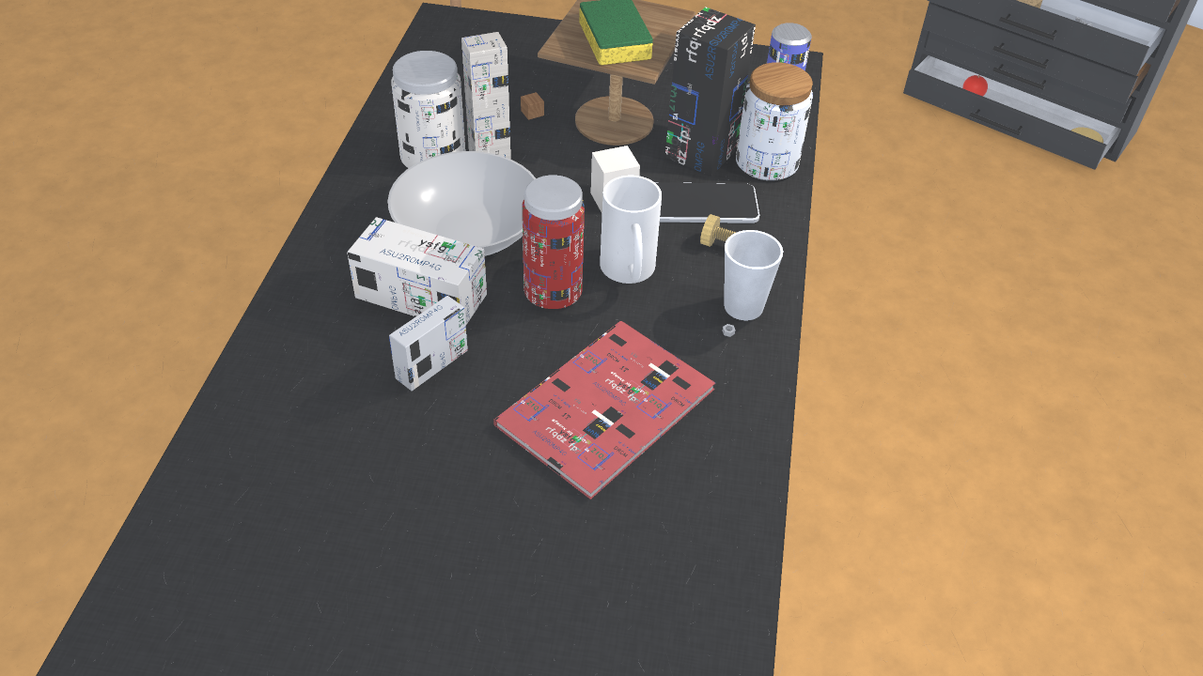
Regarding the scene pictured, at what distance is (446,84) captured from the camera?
137.5 centimetres

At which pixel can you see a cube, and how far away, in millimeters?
(532, 105), 1540 millimeters

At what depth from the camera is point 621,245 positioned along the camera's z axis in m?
1.290

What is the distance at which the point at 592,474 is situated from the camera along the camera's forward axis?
3.679 feet

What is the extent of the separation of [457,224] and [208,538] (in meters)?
0.504

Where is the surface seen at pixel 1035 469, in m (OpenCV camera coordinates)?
(0.826, 0.251, 2.115)

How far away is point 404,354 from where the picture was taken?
116.4 centimetres

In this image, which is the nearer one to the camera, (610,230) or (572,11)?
(610,230)

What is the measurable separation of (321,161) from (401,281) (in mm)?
1560

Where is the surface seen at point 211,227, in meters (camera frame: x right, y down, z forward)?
(-0.882, -0.250, 2.516)

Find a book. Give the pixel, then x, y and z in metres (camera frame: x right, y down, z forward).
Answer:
[604,407], at (0.004, 0.075, 1.182)

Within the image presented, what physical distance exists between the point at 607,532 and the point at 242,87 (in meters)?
2.207

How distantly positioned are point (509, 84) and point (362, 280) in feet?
1.561

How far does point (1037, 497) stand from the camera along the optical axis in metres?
2.071

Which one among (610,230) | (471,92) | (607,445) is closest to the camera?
(607,445)

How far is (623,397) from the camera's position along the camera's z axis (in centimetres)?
119.3

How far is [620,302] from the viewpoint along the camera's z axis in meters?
1.309

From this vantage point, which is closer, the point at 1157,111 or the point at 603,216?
the point at 603,216

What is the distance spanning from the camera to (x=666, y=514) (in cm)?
110.4
